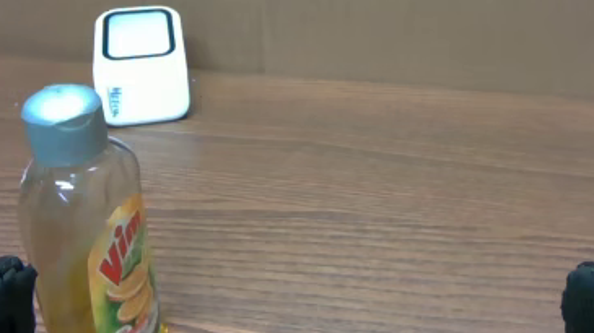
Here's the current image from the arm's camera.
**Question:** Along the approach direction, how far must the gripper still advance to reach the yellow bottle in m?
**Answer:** About 0.110 meters.

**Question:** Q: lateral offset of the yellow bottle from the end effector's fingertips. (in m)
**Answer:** From here, 0.099 meters to the left.

